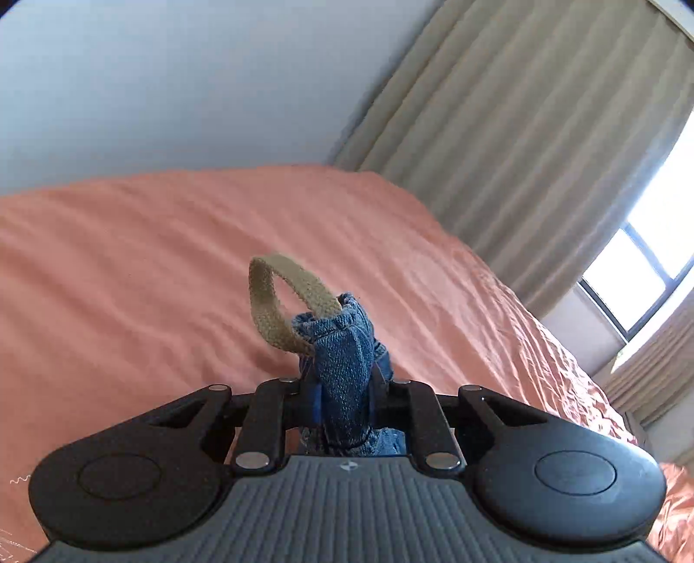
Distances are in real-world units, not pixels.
Give me the direct distance from pixel (200,235) to pixel (433,87).
~1.604 meters
distance from camera to pixel (139,510)?
~0.038 meters
For this photo, is pixel (200,235) or pixel (405,29) closer to the camera?
pixel (200,235)
Compute the depth of pixel (433,87) in camera coordinates.
~1.435 meters
What's the difference between how far pixel (490,193) is and how far pixel (210,266) is from the camera?
~1.117 meters
Give the 3D distance separating pixel (210,266) and pixel (490,193).
~1.466 meters
Range to pixel (241,205)?
~0.443 meters
